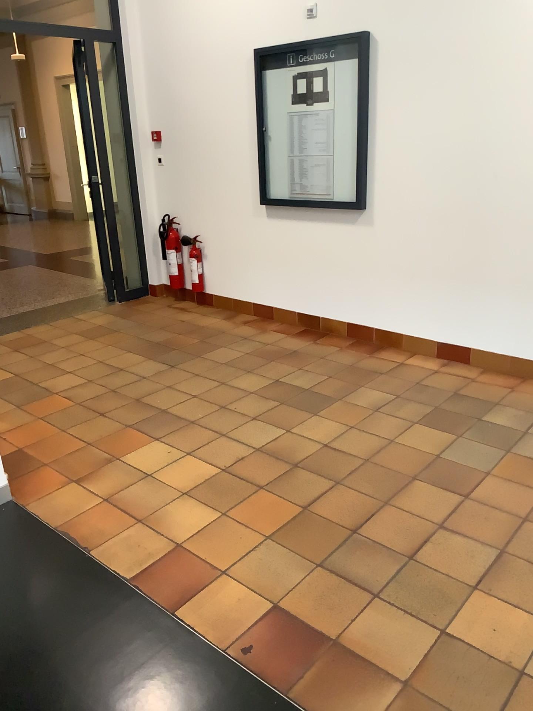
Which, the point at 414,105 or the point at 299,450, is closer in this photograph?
the point at 299,450

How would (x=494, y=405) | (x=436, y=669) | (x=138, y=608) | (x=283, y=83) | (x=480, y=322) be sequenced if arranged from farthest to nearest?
(x=283, y=83), (x=480, y=322), (x=494, y=405), (x=138, y=608), (x=436, y=669)

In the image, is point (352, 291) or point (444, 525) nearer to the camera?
point (444, 525)

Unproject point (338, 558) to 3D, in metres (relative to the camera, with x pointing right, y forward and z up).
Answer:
(0.28, 2.22, -0.79)

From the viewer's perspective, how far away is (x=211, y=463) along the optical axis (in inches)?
114

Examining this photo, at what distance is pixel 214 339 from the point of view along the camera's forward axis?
4629mm

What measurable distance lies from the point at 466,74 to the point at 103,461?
3.01 metres

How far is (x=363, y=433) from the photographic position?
10.3 ft

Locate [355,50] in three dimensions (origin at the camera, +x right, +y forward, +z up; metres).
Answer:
(0.60, 3.91, 1.97)

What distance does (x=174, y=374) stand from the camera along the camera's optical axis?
13.0 ft

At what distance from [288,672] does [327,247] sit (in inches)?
130

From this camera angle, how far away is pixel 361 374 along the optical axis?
3889mm

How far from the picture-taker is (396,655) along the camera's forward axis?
1.81m

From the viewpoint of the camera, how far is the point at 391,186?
159 inches

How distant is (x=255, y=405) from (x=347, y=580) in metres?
1.51

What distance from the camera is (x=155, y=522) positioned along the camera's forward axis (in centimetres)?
246

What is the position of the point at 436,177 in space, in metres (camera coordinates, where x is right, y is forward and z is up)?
(1.10, 3.81, 1.09)

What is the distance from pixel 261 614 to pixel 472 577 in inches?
30.1

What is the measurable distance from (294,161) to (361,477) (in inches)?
106

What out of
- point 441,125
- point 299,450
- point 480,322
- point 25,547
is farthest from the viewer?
point 480,322

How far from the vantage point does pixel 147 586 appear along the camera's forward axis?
2119 millimetres

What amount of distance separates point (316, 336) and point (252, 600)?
2.79m

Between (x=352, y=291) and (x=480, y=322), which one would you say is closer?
(x=480, y=322)
